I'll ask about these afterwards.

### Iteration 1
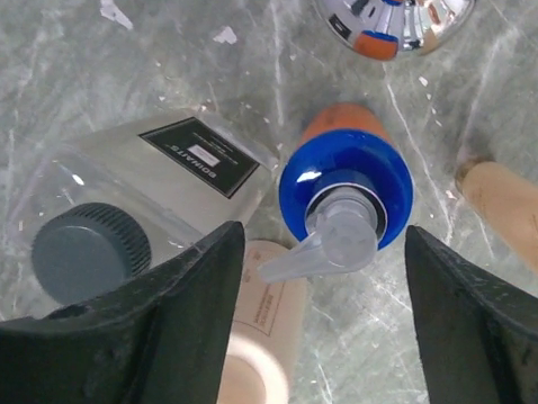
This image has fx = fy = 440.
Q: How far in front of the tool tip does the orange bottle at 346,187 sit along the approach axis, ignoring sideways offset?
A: Around 1.5 centimetres.
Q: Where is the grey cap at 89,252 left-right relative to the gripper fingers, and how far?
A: 7.7 centimetres left.

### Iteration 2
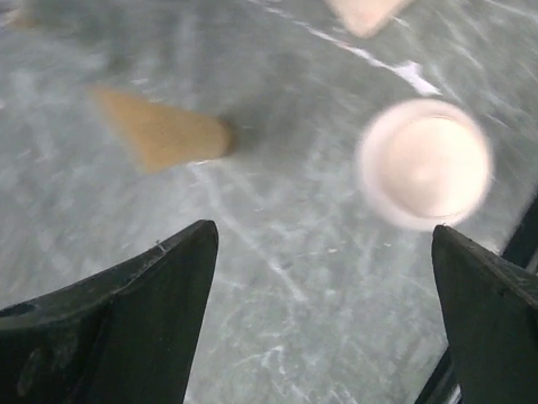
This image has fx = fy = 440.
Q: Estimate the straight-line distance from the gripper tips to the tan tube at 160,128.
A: Around 14.7 centimetres.
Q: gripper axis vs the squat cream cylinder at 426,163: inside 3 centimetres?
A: No.

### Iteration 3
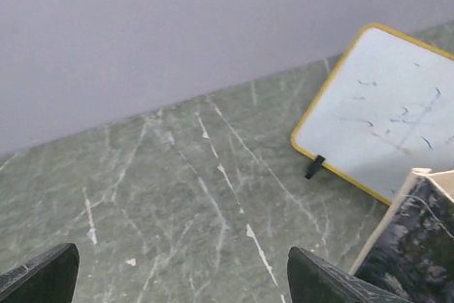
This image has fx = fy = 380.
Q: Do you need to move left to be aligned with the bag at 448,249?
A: No.
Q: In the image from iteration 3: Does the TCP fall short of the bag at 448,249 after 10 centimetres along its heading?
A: No.
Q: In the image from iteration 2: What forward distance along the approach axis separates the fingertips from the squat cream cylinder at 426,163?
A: Around 4.7 centimetres.
